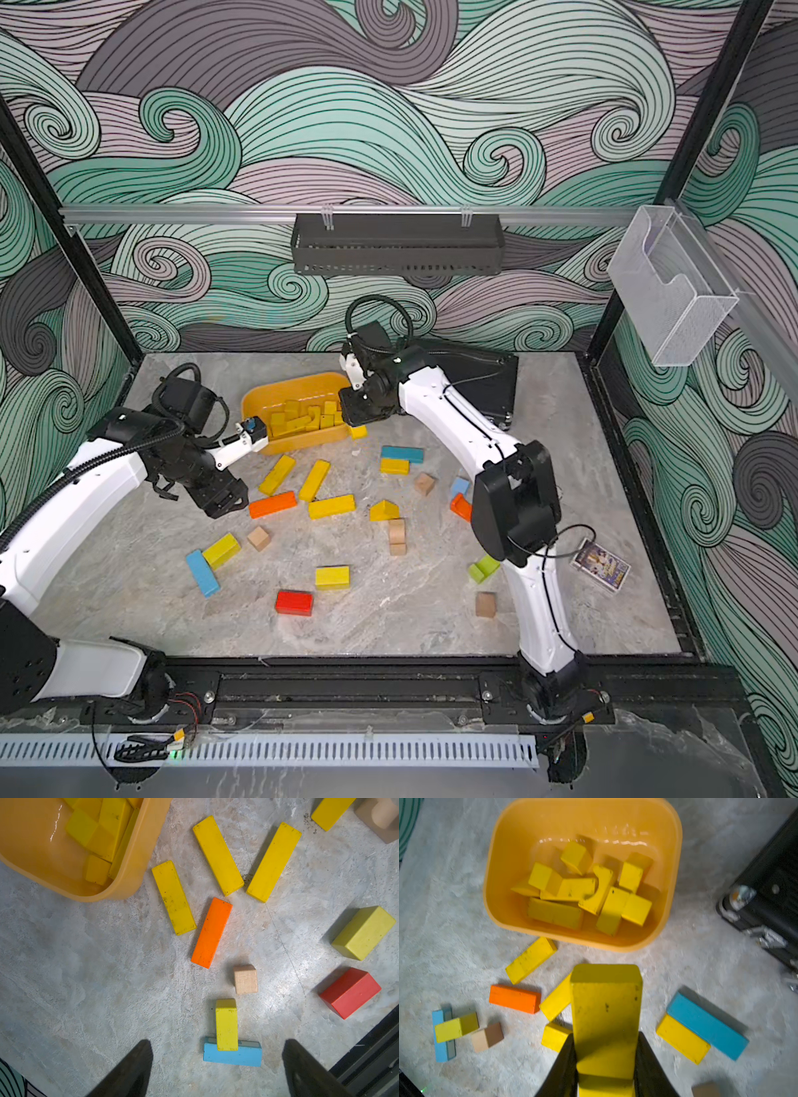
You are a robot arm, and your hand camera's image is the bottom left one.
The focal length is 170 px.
alignment offset from the gripper axis to the orange bar at (211, 932) ... left by 8 mm; up by 4 mm
